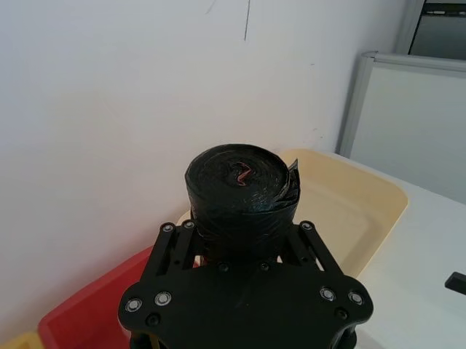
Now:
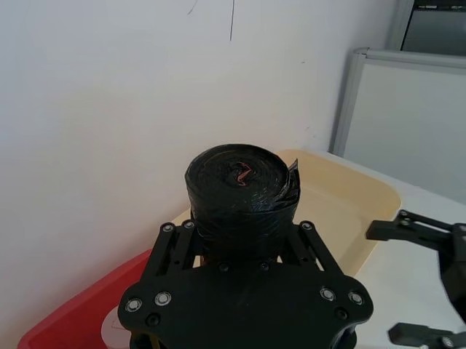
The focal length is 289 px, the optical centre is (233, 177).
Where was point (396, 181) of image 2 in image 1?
[402, 182]
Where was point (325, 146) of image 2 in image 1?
[332, 147]
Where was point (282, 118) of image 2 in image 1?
[290, 118]
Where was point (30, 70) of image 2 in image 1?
[57, 64]
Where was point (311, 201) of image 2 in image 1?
[318, 200]
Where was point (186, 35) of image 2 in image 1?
[201, 34]
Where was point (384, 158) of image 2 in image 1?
[391, 160]
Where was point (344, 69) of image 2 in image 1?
[352, 72]
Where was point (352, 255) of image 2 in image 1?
[358, 253]
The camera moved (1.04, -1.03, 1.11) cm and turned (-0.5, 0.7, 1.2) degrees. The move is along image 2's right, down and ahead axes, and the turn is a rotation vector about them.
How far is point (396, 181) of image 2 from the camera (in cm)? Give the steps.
Match in image 1: (402, 182)
Lens distortion: small
Without the rotation = (402, 182) rotated by (0.5, -0.7, -1.2) degrees = (397, 176)
Disparity in y = 176 - 181 = -5 px, too small to triangulate
Depth ≈ 64.1 cm
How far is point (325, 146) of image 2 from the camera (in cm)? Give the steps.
Match in image 1: (332, 147)
Lens distortion: small
Without the rotation = (332, 147) rotated by (0.5, -0.7, -1.2) degrees = (327, 143)
Disparity in y = 143 - 146 = -3 px, too small to triangulate
Depth ≈ 86.7 cm
